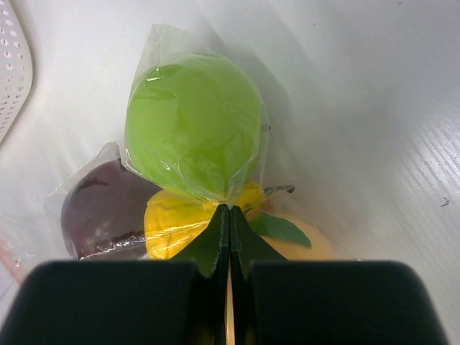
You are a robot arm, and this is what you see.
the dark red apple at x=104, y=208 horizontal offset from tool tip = Left by 9.5cm.
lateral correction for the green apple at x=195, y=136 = Left.
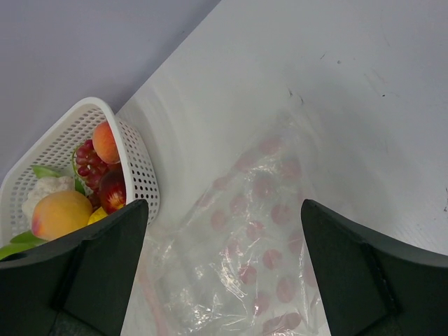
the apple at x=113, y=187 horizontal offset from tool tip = Left by 15.9cm.
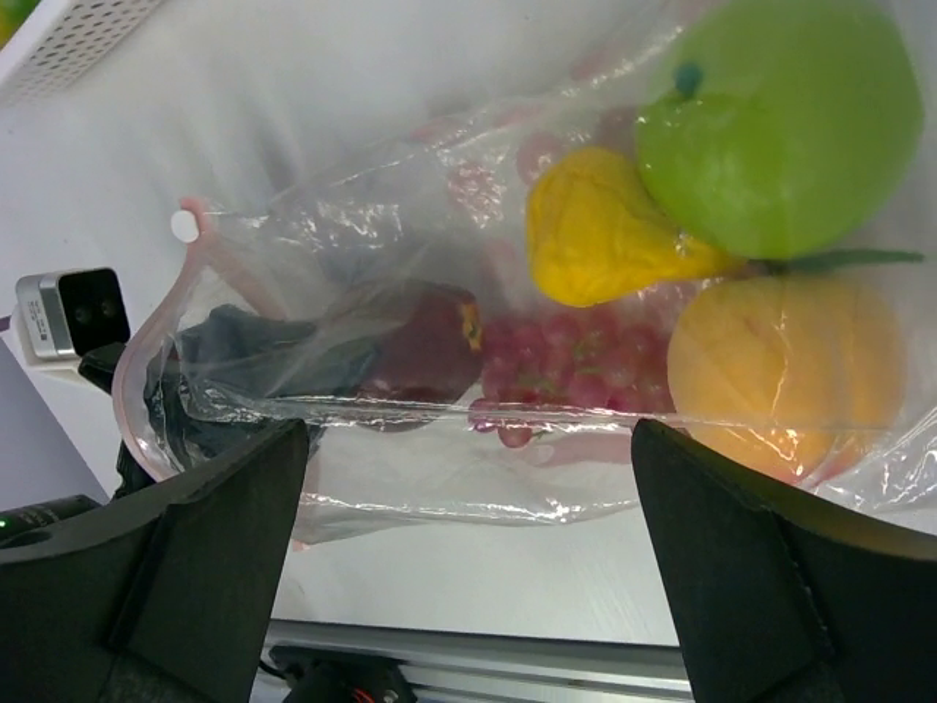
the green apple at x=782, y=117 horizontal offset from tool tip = Right by 9.5cm.
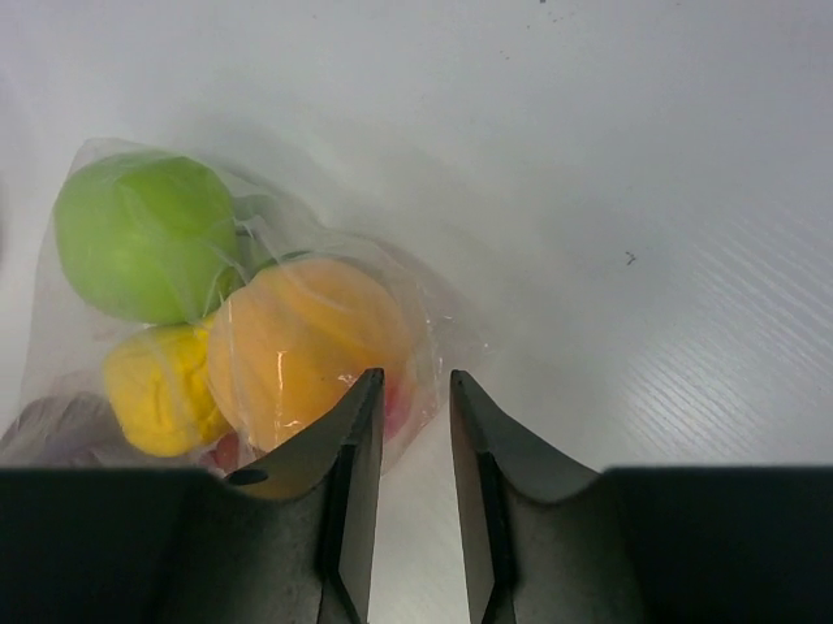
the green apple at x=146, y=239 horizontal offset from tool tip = Left by 10.7cm.
